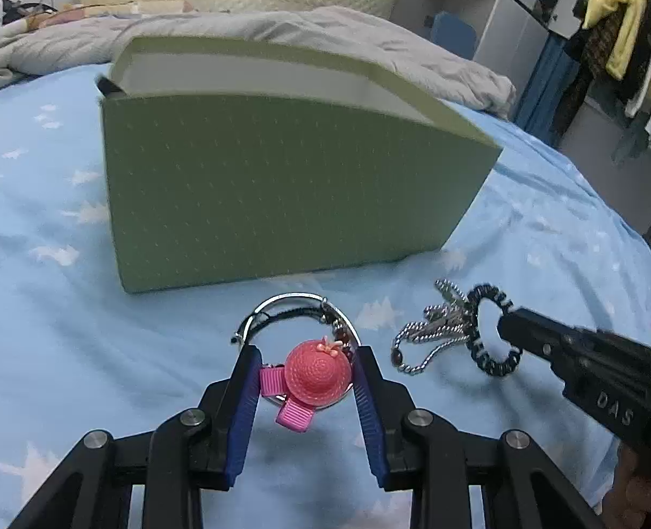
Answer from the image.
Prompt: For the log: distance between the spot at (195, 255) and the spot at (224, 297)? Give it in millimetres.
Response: approximately 31 millimetres

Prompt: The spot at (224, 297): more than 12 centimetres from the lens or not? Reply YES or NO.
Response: YES

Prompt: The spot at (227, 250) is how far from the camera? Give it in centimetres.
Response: approximately 16.8 centimetres

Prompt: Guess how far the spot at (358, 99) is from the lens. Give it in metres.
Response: approximately 0.322 metres

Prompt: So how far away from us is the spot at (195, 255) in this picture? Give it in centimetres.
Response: approximately 16.1 centimetres

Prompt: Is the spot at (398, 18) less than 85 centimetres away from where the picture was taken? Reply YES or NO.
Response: NO

